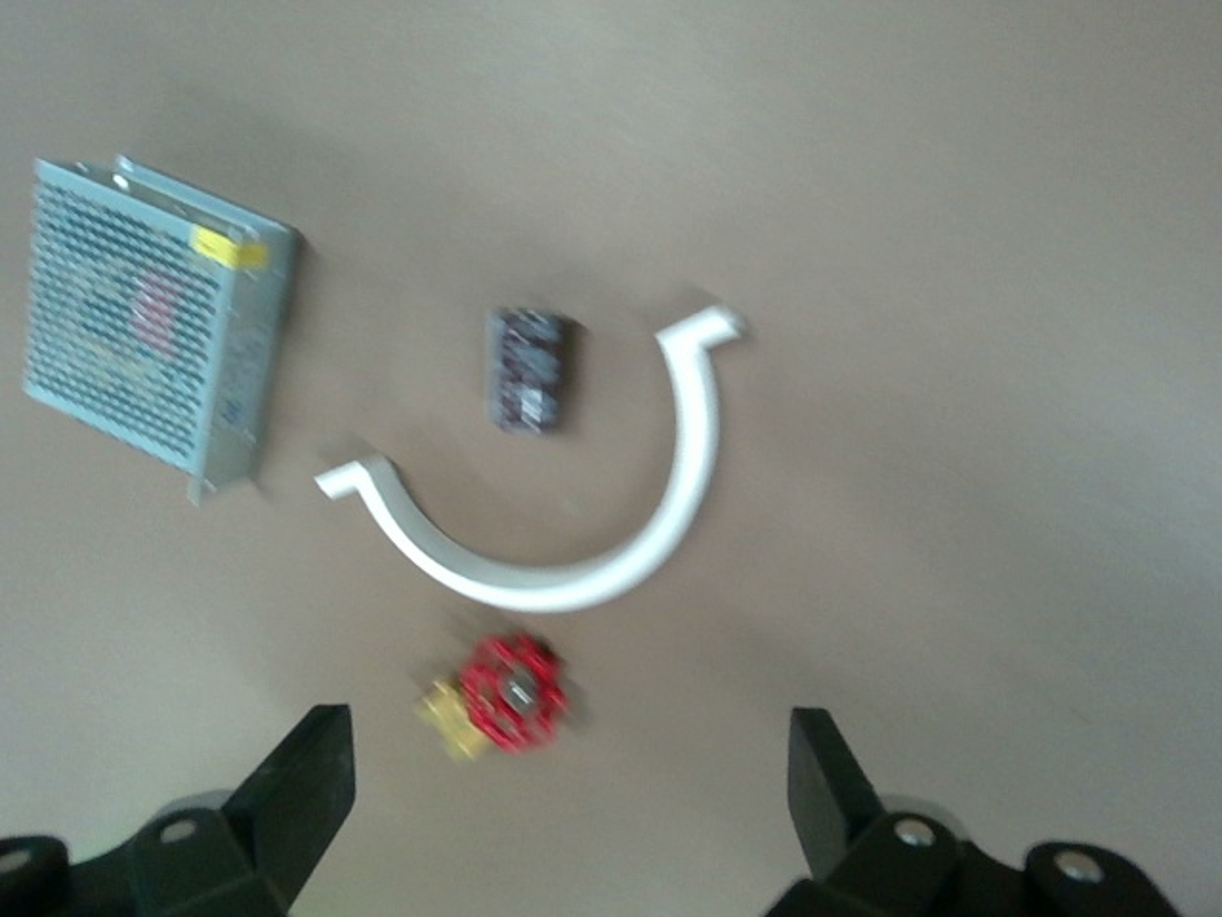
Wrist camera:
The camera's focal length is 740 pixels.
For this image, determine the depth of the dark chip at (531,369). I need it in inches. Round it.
12 in

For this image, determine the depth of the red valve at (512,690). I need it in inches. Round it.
13 in

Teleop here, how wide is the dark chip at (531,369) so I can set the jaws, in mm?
31 mm

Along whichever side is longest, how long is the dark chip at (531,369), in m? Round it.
0.05 m

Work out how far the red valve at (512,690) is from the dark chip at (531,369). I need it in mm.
144 mm

